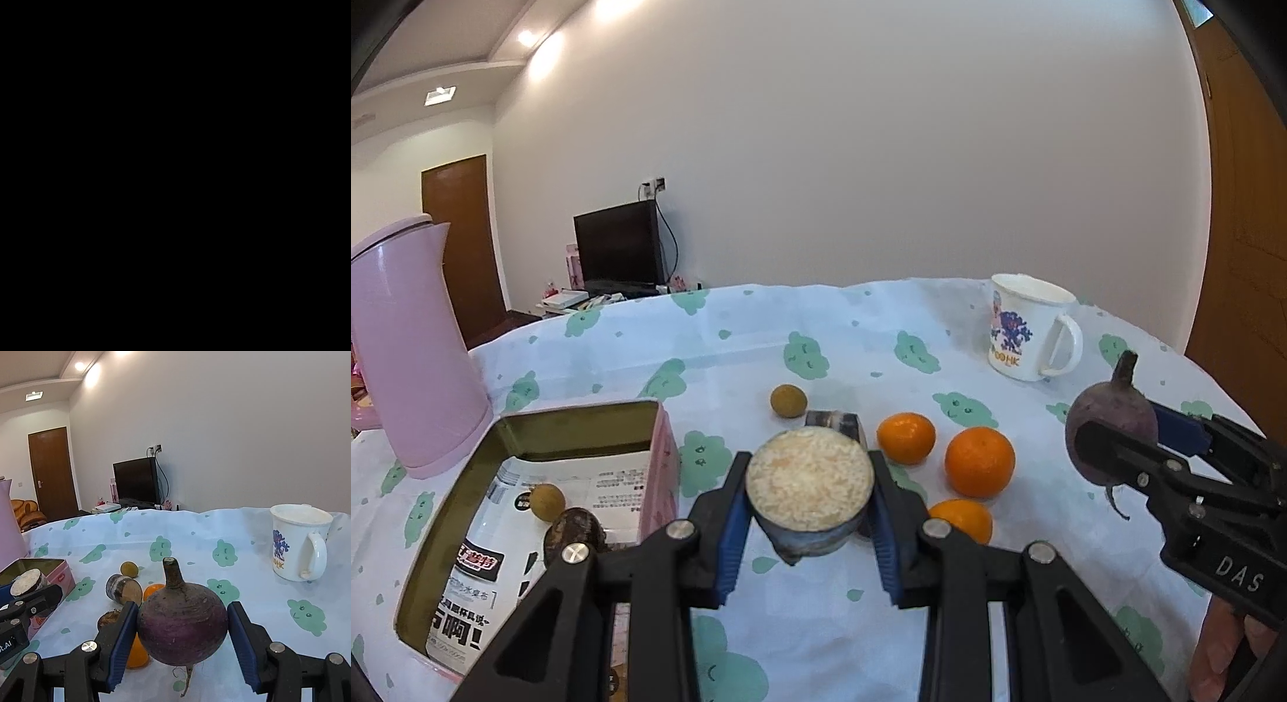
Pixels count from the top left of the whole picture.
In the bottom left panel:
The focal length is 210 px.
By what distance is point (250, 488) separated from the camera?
4.291ft

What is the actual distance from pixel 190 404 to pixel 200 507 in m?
0.845

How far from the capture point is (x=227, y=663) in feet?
0.517

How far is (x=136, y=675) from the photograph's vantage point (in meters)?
0.152

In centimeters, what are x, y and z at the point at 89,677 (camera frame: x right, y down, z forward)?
(-3.0, 4.9, 5.3)

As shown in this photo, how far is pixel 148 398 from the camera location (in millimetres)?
1762

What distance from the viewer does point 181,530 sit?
16.21 inches

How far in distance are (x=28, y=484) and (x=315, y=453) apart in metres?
4.481

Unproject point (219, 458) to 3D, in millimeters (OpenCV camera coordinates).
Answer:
(308, -492, 1414)

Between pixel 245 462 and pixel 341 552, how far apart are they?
111.8cm

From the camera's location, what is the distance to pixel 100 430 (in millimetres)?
2632

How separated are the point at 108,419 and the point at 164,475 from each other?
1.409m

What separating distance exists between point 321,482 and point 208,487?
2.733ft

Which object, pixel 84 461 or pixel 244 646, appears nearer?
pixel 244 646

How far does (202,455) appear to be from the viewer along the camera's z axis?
1.517 m

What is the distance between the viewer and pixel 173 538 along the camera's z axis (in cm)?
41.1

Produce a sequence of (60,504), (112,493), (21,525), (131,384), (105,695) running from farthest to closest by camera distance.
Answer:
(60,504) → (21,525) → (112,493) → (131,384) → (105,695)

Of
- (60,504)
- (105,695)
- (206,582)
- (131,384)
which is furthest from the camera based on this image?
(60,504)

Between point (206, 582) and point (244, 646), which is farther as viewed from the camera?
point (206, 582)

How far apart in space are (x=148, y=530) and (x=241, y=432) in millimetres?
1121

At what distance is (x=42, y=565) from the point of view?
331mm

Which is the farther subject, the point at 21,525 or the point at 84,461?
the point at 84,461

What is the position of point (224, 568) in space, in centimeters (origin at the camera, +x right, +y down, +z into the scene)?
(7.8, 6.6, 32.2)
